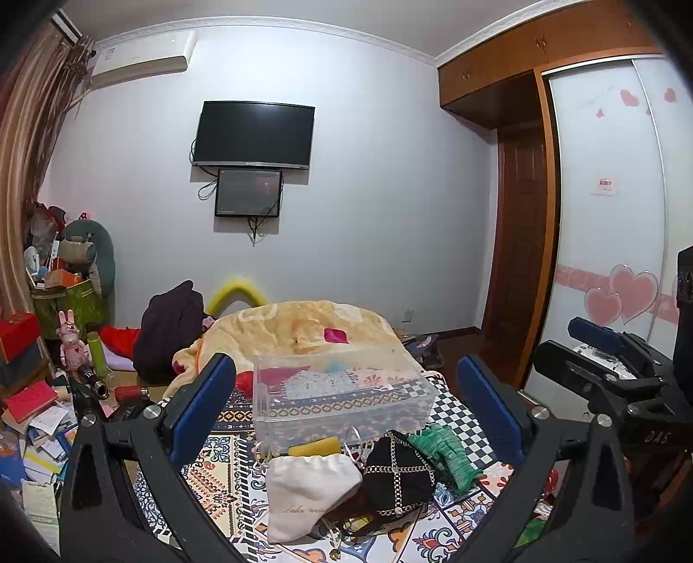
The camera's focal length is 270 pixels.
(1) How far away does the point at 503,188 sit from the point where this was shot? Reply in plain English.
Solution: The point at 503,188 lies at roughly 205.1 centimeters from the camera.
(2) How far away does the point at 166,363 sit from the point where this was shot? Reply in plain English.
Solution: The point at 166,363 lies at roughly 70.1 centimeters from the camera.
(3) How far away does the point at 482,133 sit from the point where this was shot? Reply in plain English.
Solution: The point at 482,133 lies at roughly 204.0 centimeters from the camera.
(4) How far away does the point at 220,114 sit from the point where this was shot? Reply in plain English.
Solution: The point at 220,114 lies at roughly 127.7 centimeters from the camera.
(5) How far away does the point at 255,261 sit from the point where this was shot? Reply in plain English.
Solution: The point at 255,261 lies at roughly 163.2 centimeters from the camera.
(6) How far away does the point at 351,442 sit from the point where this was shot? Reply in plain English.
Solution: The point at 351,442 lies at roughly 32.5 centimeters from the camera.
